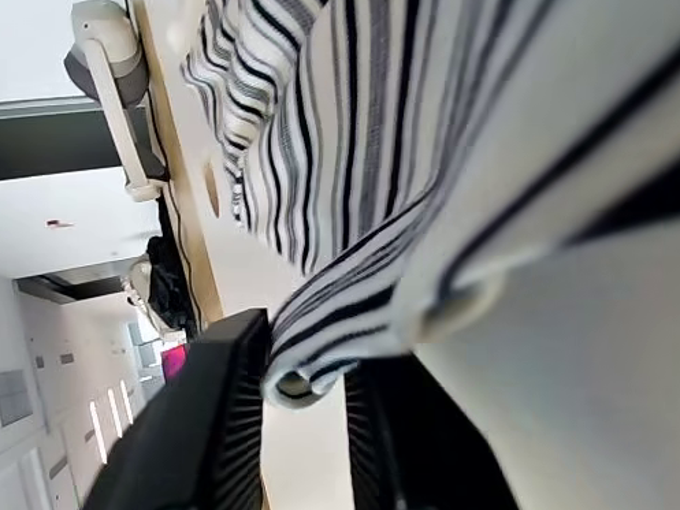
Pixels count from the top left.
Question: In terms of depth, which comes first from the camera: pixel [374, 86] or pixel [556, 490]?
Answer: pixel [556, 490]

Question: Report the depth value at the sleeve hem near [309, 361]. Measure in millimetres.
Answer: 80mm

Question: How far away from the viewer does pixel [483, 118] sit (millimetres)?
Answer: 69mm

